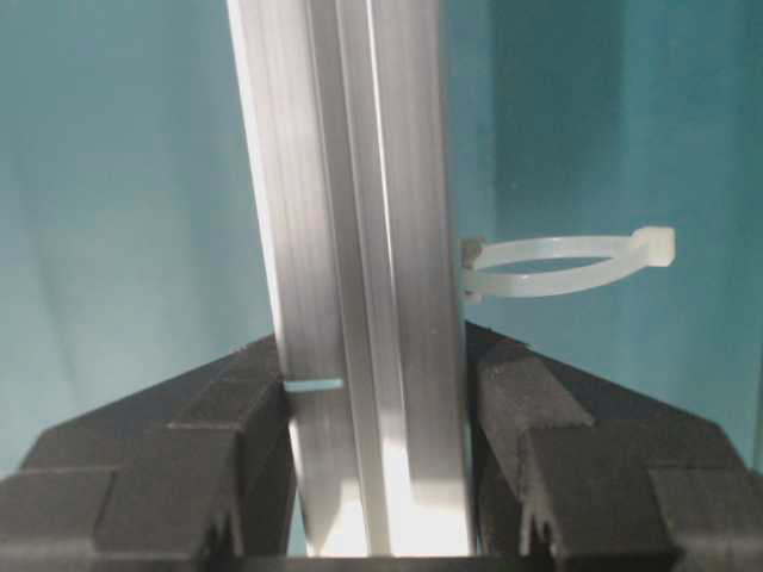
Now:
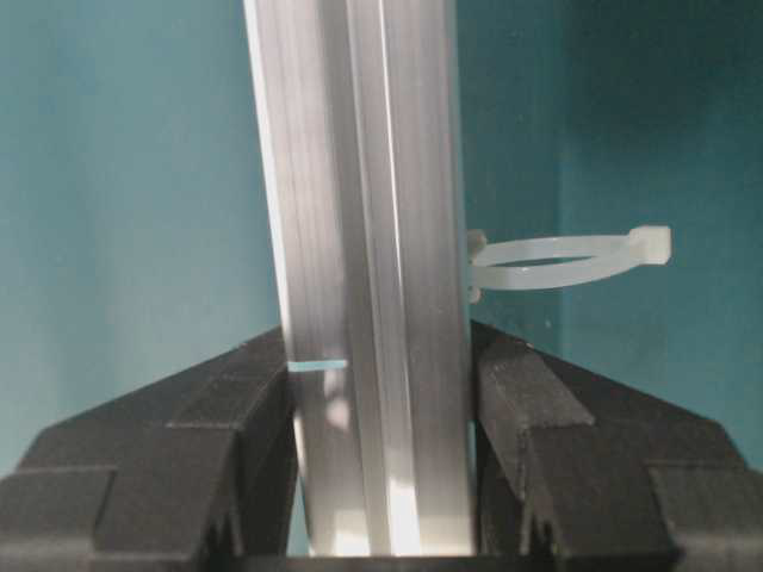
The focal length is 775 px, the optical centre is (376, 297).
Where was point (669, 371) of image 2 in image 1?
[591, 226]
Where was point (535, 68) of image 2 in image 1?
[491, 18]
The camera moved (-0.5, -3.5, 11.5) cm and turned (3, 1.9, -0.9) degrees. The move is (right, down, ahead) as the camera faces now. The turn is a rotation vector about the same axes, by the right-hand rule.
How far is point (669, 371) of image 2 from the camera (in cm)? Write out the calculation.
In image 1: (591, 226)
Lens distortion: small
Corrected for the turn = (591, 226) rotated by (-3, -1.9, 0.9) degrees = (564, 270)
Parallax in x = 564 - 669 = -105 px
Pixels from centre = 564 - 376 = 188 px
Depth = (focal length * move right - pixels from centre * move ahead) / parallax = (775 * (-0.5) - 188 * 11.5) / (-105) = (-387.5 - 2162) / (-105) = -2549.5 / (-105) = 24.3 cm
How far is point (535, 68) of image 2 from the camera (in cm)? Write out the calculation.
In image 1: (491, 18)
Lens distortion: small
Corrected for the turn = (491, 18) rotated by (-3, -1.9, 0.9) degrees = (467, 66)
Parallax in x = 467 - 535 = -68 px
Pixels from centre = 467 - 376 = 91 px
Depth = (focal length * move right - pixels from centre * move ahead) / parallax = (775 * (-0.5) - 91 * 11.5) / (-68) = (-387.5 - 1046.5) / (-68) = -1434 / (-68) = 21.1 cm
